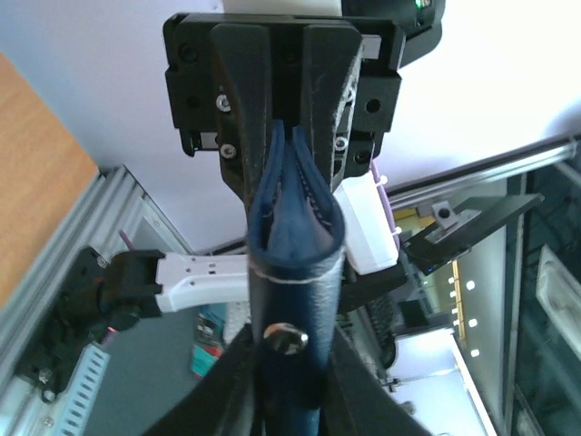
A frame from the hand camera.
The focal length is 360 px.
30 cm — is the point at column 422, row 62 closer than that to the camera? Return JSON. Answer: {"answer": false}
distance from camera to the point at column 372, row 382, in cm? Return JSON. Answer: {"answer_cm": 6.1}
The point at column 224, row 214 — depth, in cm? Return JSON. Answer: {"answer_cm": 79.3}
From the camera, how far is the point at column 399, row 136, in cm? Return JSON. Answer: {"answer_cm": 68.6}
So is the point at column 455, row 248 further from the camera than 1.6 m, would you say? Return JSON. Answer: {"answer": false}
